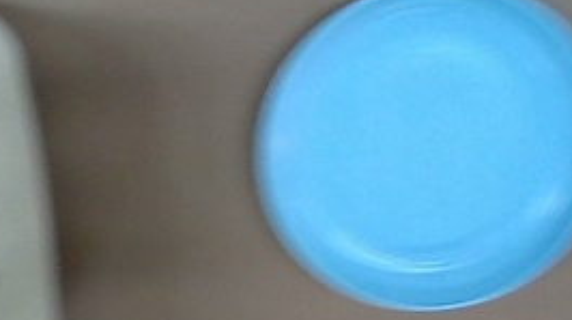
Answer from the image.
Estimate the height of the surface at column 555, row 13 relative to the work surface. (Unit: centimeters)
0
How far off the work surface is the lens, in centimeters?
51
